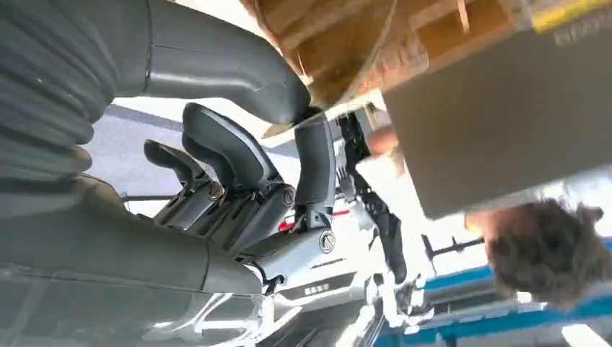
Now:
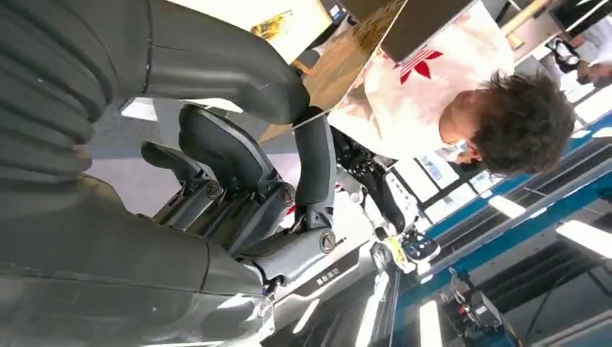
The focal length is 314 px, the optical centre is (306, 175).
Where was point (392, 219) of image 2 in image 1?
[395, 268]
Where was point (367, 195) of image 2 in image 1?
[377, 237]
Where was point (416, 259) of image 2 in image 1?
[406, 315]
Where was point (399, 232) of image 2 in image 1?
[397, 282]
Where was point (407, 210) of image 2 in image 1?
[413, 263]
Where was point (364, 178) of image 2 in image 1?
[379, 218]
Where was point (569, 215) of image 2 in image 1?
[582, 320]
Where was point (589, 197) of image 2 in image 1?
out of view
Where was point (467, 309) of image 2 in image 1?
out of view
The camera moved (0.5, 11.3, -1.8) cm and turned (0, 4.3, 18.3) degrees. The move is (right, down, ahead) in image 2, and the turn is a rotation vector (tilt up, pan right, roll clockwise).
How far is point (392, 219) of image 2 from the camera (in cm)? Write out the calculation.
Match in image 1: (395, 268)
Lens distortion: small
Without the rotation = (395, 268) rotated by (0, -4.3, -18.3) degrees = (394, 238)
Shift in y = 238 - 219 = 19 px
Pixels from centre = 238 - 175 = 63 px
Depth = (focal length * move down - pixels from centre * move ahead) / shift = (314 * 11.3 - 63 * (-1.8)) / 19 = (3548.2 - (-113.4)) / 19 = 3661.6 / 19 = 192.7 cm
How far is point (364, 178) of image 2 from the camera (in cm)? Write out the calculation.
Match in image 1: (379, 218)
Lens distortion: small
Without the rotation = (379, 218) rotated by (0, -4.3, -18.3) degrees = (365, 196)
Shift in y = 196 - 178 = 18 px
Pixels from centre = 196 - 175 = 21 px
Depth = (focal length * move down - pixels from centre * move ahead) / shift = (314 * 11.3 - 21 * (-1.8)) / 18 = (3548.2 - (-37.8)) / 18 = 3586 / 18 = 199.2 cm
